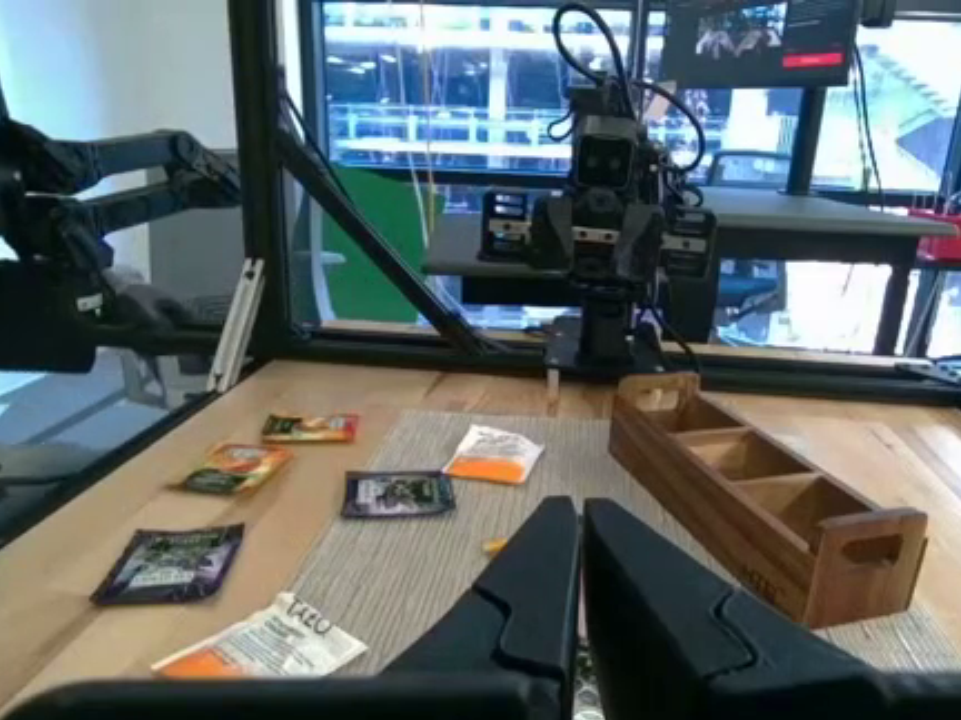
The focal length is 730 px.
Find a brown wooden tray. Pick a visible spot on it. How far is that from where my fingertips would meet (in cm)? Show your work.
Where the fingertips would meet: at (589, 527), depth ≈ 10.9 cm
Brown wooden tray: at (821, 547), depth ≈ 36.4 cm
Ahead = object depth - fingertip depth = 36.4 - 10.9 = 25.5 cm
Right of the fingertips ≈ 14.2 cm
Down from the fingertips ≈ 5.4 cm
Distance = sqrt(ahead^2 + right^2 + down^2) = sqrt(25.5^2 + 14.2^2 + 5.4^2) = 29.7 cm
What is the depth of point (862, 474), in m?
0.58
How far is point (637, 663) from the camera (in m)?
0.07
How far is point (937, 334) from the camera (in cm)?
355.6
